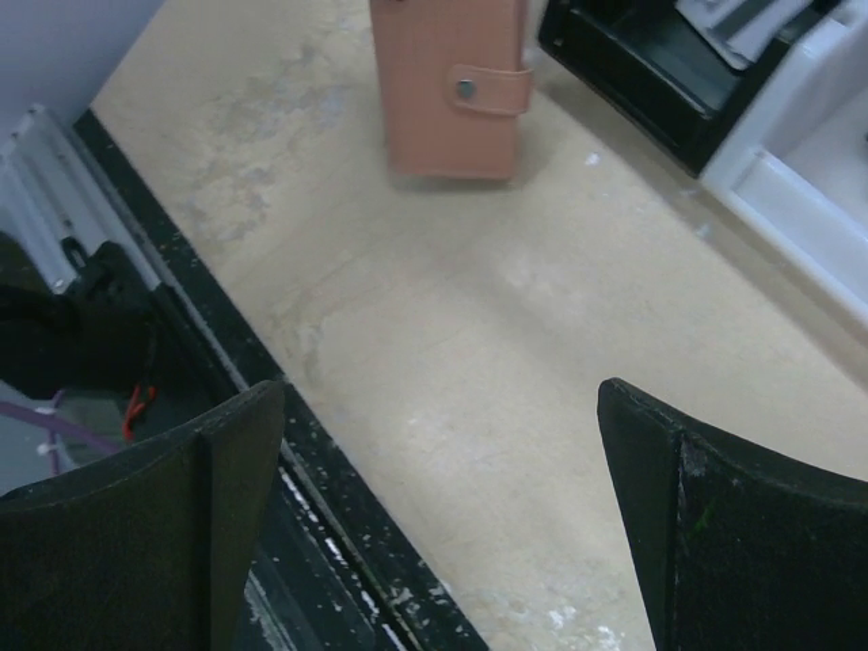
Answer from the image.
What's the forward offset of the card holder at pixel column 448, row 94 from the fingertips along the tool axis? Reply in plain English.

18.6 cm more.

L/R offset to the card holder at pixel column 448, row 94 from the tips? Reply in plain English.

Roughly 0.4 cm to the right for the card holder at pixel column 448, row 94.

